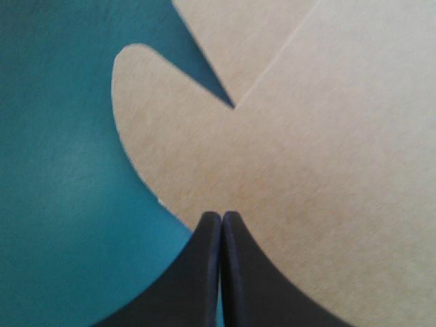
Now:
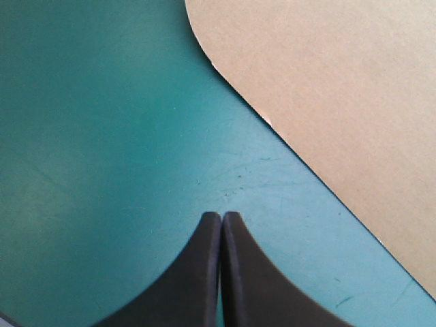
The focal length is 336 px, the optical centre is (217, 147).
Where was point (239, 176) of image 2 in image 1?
hidden
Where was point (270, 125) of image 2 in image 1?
hidden
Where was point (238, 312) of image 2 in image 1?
on the gripper
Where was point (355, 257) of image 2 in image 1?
out of view
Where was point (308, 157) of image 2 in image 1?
hidden
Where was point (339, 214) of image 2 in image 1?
out of view
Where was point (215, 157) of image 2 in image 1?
hidden
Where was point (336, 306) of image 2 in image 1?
out of view
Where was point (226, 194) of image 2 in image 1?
out of view
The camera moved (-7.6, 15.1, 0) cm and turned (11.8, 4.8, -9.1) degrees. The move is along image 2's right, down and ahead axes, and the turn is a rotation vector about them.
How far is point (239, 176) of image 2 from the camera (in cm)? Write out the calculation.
Same point in image 1: hidden, so can't triangulate
Depth: about 22.0 cm
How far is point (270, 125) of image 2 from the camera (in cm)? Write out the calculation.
Same point in image 1: hidden, so can't triangulate
Depth: about 22.8 cm
